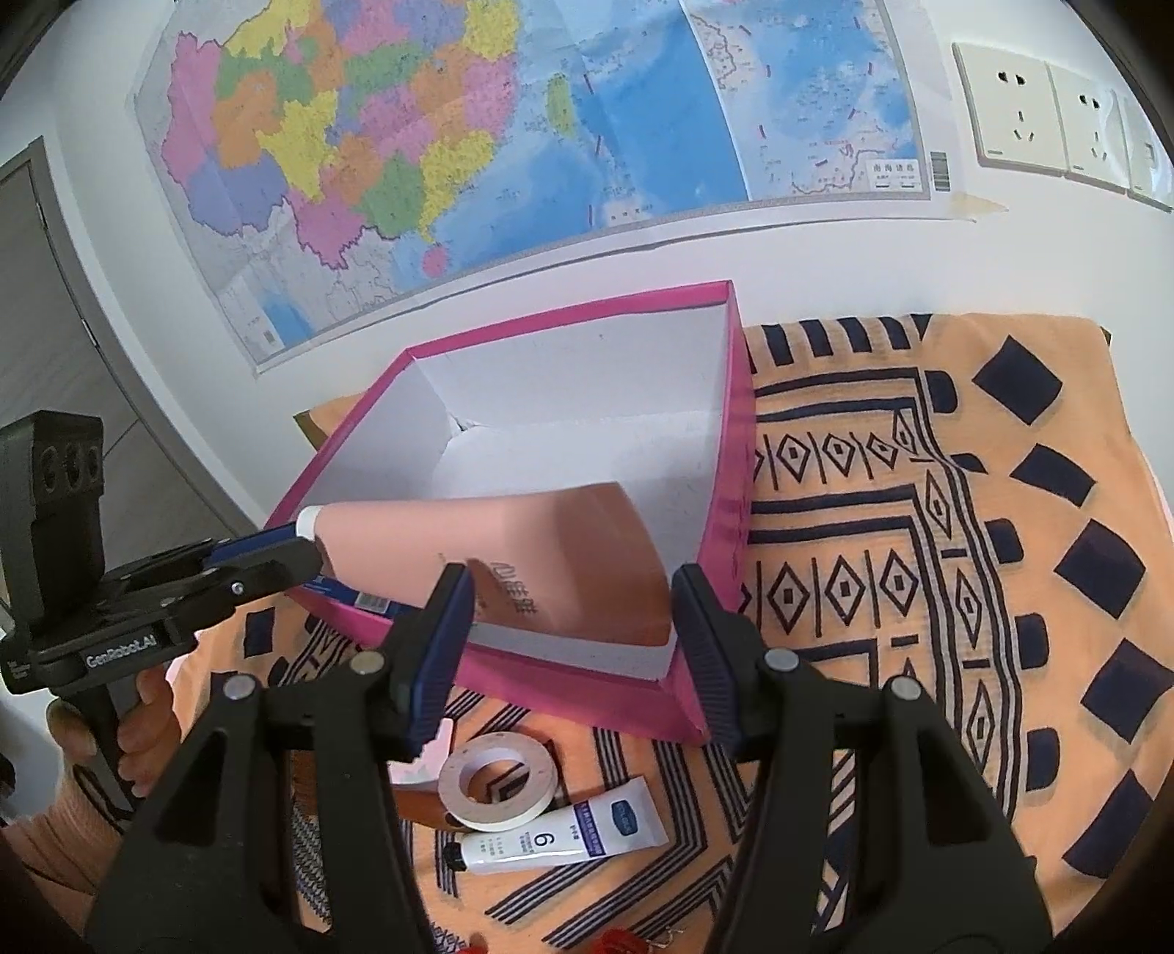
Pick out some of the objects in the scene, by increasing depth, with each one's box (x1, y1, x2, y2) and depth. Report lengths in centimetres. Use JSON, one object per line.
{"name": "white hand cream tube", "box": [444, 777, 668, 874], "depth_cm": 15.1}
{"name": "white tape roll", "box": [437, 732, 558, 832], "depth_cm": 18.2}
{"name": "pink cardboard box", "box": [270, 283, 756, 743], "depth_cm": 33.8}

